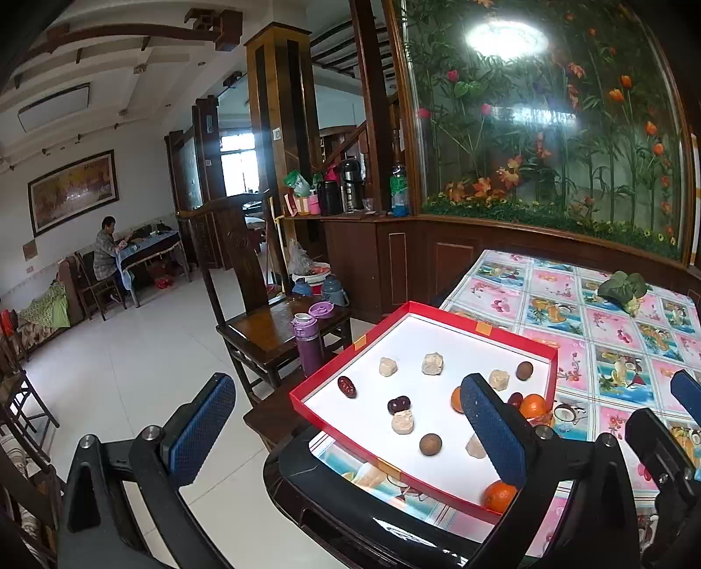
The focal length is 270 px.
### The point at (164, 403) and the point at (224, 301): how much farther off is the second one? Answer in a sentence.
That's about 1.26 m.

### Calculate the distance from the point at (222, 97) to the point at (164, 403). Tell me briefly.
Best guess: 3.45 m.

### What is the depth value of the point at (222, 97)? Tell me briefly.
Around 2.48 m.

### How far off is the point at (298, 142) from whoever took this picture? Tell me briefly.
Roughly 1.94 m.

### the depth at the point at (560, 346)? Tell me briefly.
About 0.34 m.

### The point at (440, 127) or the point at (566, 178), farther from camera? Answer in a sentence.
The point at (440, 127) is more distant.

### In the actual world, the point at (440, 127) is how far from the point at (566, 178)? Tell me briefly.
roughly 0.78 m

### Based on this photo, what's the distance between the point at (224, 301) and the point at (560, 346)? Tell me briefly.
Best guess: 2.68 m.

